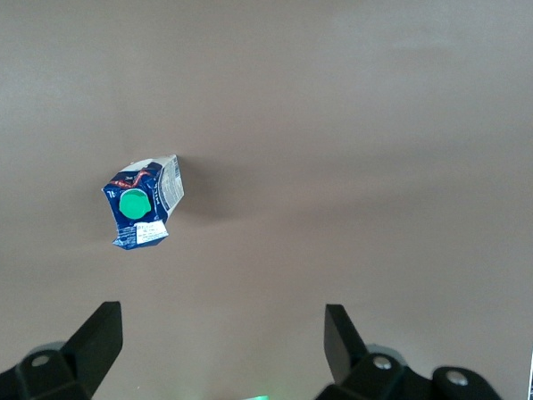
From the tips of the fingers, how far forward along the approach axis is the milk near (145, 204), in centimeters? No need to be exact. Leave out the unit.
23
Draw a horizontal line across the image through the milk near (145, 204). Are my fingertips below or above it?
below
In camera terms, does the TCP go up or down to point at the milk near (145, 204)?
up
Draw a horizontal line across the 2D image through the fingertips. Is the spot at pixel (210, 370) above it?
no
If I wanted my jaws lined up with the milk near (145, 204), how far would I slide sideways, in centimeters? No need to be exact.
left by 10
